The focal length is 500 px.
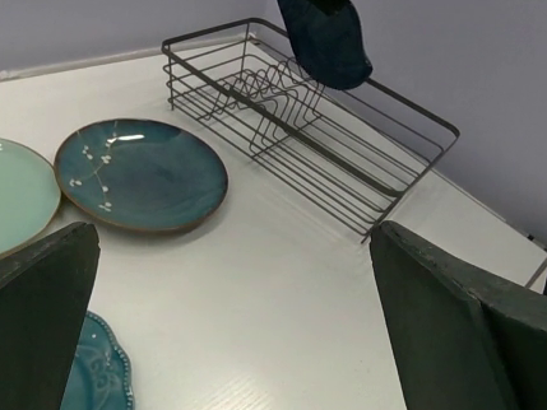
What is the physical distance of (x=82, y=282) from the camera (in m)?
0.138

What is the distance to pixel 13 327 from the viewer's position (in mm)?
98

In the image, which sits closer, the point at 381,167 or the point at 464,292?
the point at 464,292

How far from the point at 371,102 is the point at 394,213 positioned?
1.018 ft

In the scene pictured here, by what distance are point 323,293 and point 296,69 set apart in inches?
21.78

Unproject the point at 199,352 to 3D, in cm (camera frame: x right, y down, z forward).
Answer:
(-7.1, 14.1, 48.5)

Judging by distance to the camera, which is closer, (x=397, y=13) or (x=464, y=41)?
(x=464, y=41)

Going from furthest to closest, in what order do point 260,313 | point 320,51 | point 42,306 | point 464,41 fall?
1. point 464,41
2. point 320,51
3. point 260,313
4. point 42,306

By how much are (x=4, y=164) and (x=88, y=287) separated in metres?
0.507

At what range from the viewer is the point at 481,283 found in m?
0.095

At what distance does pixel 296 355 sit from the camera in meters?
0.513

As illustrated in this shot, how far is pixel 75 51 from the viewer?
2.616 ft

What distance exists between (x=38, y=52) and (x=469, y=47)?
0.690 meters

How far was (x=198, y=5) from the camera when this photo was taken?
0.921 metres

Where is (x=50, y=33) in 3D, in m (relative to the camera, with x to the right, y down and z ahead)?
(-0.347, -0.267, 0.743)

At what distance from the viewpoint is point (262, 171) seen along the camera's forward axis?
2.351 feet

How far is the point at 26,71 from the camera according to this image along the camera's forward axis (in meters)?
0.739

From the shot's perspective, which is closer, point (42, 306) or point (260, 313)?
point (42, 306)

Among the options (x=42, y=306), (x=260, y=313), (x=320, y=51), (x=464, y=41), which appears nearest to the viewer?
(x=42, y=306)

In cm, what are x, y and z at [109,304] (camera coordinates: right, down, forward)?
(-16.3, 9.9, 49.3)

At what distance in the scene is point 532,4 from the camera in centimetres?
72.6

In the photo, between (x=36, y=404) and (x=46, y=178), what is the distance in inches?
20.07

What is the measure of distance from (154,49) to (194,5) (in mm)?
113
